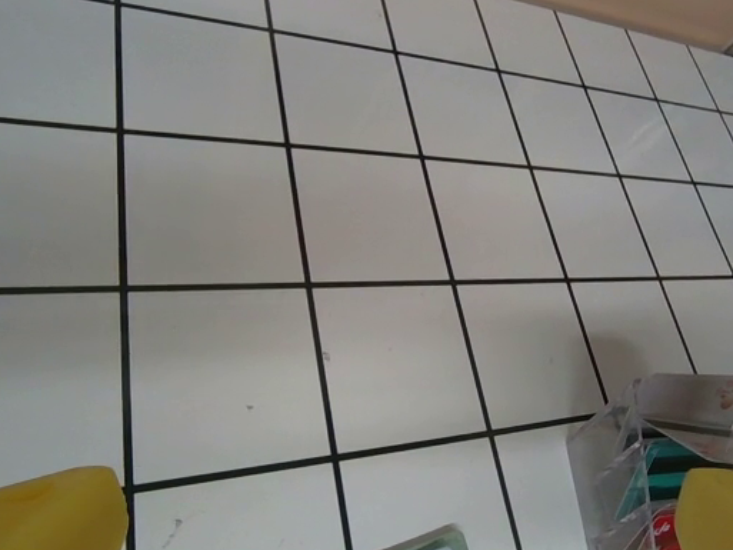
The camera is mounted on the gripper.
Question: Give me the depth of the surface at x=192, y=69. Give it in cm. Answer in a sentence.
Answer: The surface at x=192, y=69 has a depth from the camera of 37.1 centimetres.

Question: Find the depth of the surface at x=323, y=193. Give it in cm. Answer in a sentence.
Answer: The surface at x=323, y=193 has a depth from the camera of 36.7 centimetres.

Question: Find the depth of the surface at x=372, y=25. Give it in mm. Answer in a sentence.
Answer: The z-distance from the camera to the surface at x=372, y=25 is 452 millimetres.

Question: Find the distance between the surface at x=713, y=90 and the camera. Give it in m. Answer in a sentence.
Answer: From the lens, the surface at x=713, y=90 is about 0.622 metres away.

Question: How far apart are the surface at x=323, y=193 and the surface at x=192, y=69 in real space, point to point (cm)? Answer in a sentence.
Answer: The straight-line distance between the surface at x=323, y=193 and the surface at x=192, y=69 is 11.7 centimetres.

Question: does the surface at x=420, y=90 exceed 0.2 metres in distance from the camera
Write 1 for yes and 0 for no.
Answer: 1

